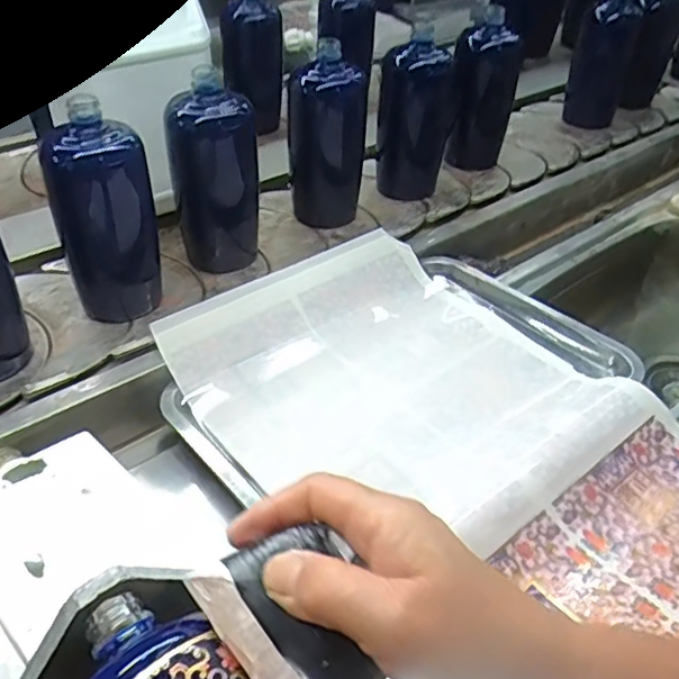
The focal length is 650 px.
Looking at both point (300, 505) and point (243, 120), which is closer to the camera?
point (300, 505)

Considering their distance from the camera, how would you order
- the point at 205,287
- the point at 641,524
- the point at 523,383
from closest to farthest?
the point at 641,524
the point at 523,383
the point at 205,287

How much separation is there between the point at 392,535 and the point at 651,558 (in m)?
0.272

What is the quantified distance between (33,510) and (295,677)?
25.6 cm

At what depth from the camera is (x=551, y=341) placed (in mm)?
599

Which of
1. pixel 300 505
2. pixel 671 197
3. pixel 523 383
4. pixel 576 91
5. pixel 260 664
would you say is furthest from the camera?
pixel 576 91

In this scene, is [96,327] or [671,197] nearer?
[96,327]

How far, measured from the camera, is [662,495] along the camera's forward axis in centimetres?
47.0

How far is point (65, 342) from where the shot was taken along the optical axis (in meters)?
0.584

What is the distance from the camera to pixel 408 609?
0.220 metres

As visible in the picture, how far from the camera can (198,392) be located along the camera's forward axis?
1.779 ft

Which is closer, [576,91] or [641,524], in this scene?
[641,524]

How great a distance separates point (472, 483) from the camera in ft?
1.497

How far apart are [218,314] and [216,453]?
0.458ft

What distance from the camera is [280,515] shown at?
26.6 cm

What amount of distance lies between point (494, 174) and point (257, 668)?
0.760 m

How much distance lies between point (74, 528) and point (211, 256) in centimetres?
33.1

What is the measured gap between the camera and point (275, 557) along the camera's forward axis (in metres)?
0.252

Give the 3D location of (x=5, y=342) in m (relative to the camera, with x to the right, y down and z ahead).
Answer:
(-0.272, 0.002, 0.531)

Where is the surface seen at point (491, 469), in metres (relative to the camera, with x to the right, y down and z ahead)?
(0.109, 0.093, 0.467)

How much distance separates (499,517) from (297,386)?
207 mm

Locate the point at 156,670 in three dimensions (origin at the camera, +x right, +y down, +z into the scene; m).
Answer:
(-0.065, 0.118, 0.233)

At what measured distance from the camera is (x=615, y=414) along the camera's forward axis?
50.0 centimetres
